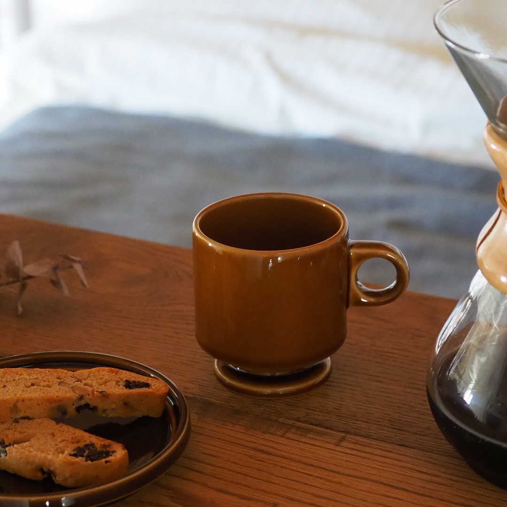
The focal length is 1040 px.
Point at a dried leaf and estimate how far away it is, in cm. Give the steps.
Pixel: (14, 261)
Opposite edges: (14, 241), (14, 278)
Span in the image = 278 − 241 = 37 px
Physical span ≈ 2.3 cm
Depth = focal length × physical span ÷ span in the image = 1040 × 2.3 ÷ 37 = 64.6 cm
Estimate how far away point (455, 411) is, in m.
0.485
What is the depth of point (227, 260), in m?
0.527
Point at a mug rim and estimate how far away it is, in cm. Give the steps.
Pixel: (274, 195)
Opposite edges: (194, 222), (347, 222)
Span in the image = 347 − 194 = 153 px
Physical span ≈ 8.3 cm
Depth = focal length × physical span ÷ span in the image = 1040 × 8.3 ÷ 153 = 56.4 cm
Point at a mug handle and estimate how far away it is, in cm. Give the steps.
Pixel: (372, 293)
Opposite edges: (372, 305), (378, 241)
Span in the image = √((378 − 372)² + (305 − 241)²) = 64 px
Physical span ≈ 3.4 cm
Depth = focal length × physical span ÷ span in the image = 1040 × 3.4 ÷ 64 = 55.2 cm
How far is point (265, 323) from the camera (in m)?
0.531
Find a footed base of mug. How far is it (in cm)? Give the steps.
Pixel: (272, 380)
Opposite edges: (219, 380), (327, 378)
Span in the image = √((327 − 219)² + (380 − 378)²) = 108 px
Physical span ≈ 5.8 cm
Depth = focal length × physical span ÷ span in the image = 1040 × 5.8 ÷ 108 = 55.9 cm
